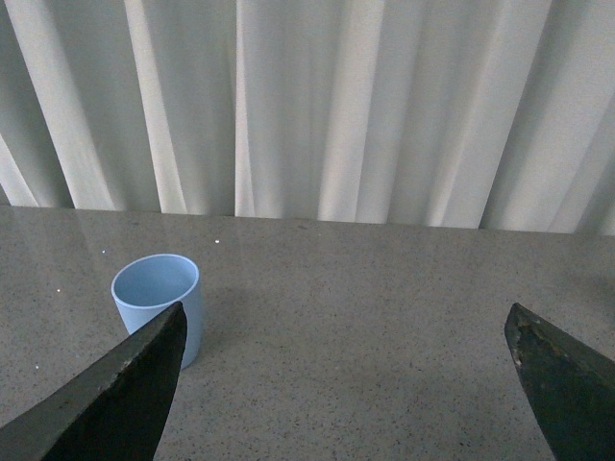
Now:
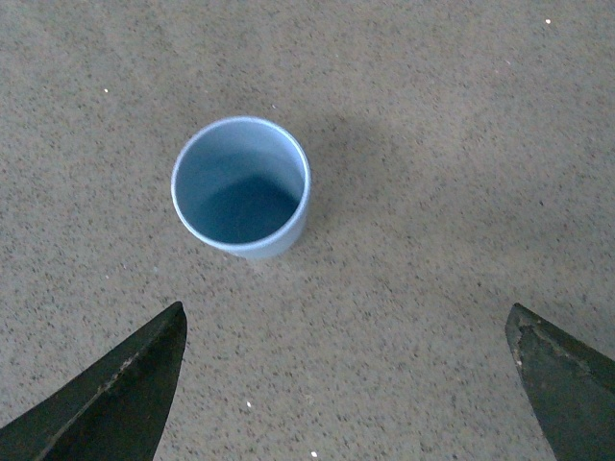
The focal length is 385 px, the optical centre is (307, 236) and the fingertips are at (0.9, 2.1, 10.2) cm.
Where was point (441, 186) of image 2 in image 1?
[299, 316]
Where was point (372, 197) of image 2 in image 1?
[252, 327]
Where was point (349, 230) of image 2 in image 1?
[237, 348]
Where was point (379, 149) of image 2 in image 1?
[255, 301]
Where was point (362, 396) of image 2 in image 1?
out of view
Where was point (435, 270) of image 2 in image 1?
[303, 364]
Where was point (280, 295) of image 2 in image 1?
[182, 398]
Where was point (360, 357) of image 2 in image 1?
[251, 434]
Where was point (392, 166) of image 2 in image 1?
[265, 309]
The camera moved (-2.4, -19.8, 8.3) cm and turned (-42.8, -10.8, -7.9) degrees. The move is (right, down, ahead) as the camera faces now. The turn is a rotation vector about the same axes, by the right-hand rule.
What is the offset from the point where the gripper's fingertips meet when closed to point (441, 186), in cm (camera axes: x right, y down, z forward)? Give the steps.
Match in image 1: (299, 316)
Lens distortion: small
With the camera's turn undone = (299, 316) rotated by (42.8, 10.8, 7.9) degrees = (390, 7)
Disparity in y = 7 - 186 = -179 px
Pixels from centre = 7 - 236 = -229 px
Depth = (focal length * move down - pixels from centre * move ahead) / disparity = (385 * (-19.8) - (-229) * 8.3) / (-179) = (-7623 - (-1900.7)) / (-179) = -5722.3 / (-179) = 32.0 cm
Right of the camera = (x - centre x) * depth / focal length = (441 - 307) * 32.0 / 385 = 11.1 cm
Down from the camera = (y - centre y) * depth / focal length = (186 - 236) * 32.0 / 385 = -4.2 cm
From the fingertips = (right, down, depth) - fingertips = (11.1, -4.2, 32.0) - (0.9, 2.1, 10.2) = (10.2, -6.3, 21.8) cm
Between the fingers? no
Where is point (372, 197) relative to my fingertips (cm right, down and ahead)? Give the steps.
Match in image 1: (252, 327)
Lens distortion: small
With the camera's turn undone = (252, 327) rotated by (42.8, 10.8, 7.9) degrees = (335, 14)
Disparity in y = 14 - 197 = -183 px
Pixels from centre = 14 - 236 = -222 px
Depth = (focal length * move down - pixels from centre * move ahead) / disparity = (385 * (-19.8) - (-222) * 8.3) / (-183) = (-7623 - (-1842.6)) / (-183) = -5780.4 / (-183) = 31.6 cm
Right of the camera = (x - centre x) * depth / focal length = (372 - 307) * 31.6 / 385 = 5.3 cm
Down from the camera = (y - centre y) * depth / focal length = (197 - 236) * 31.6 / 385 = -3.2 cm
From the fingertips = (right, down, depth) - fingertips = (5.3, -3.2, 31.6) - (0.9, 2.1, 10.2) = (4.4, -5.3, 21.4) cm
Between the fingers? no
